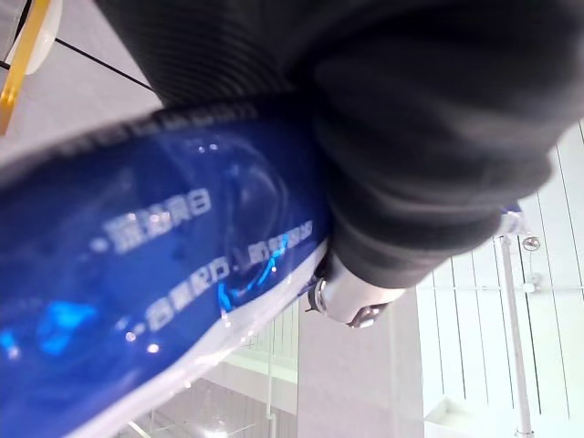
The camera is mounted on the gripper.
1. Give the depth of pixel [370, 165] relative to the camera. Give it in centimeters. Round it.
around 6 cm
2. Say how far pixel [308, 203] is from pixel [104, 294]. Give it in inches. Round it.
around 2 in
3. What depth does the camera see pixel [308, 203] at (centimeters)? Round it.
around 7 cm
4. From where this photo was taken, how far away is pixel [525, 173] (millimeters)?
around 60 mm
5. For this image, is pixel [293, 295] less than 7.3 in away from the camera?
yes
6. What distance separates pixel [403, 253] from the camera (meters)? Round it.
around 0.08 m
